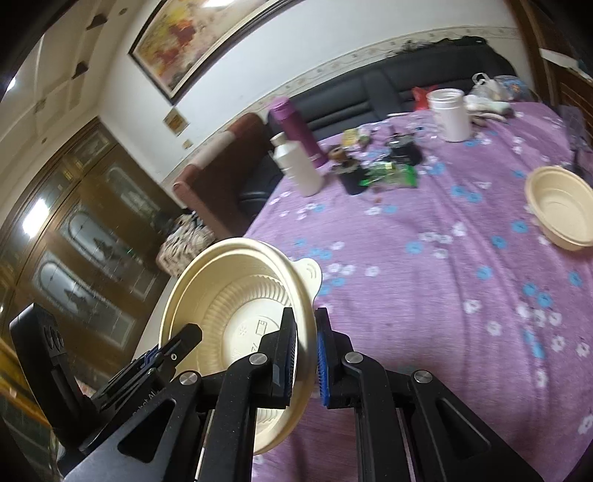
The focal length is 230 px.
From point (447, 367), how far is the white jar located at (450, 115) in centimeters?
45.6
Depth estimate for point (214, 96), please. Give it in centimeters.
162.6
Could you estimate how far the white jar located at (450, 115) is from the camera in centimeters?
32.9
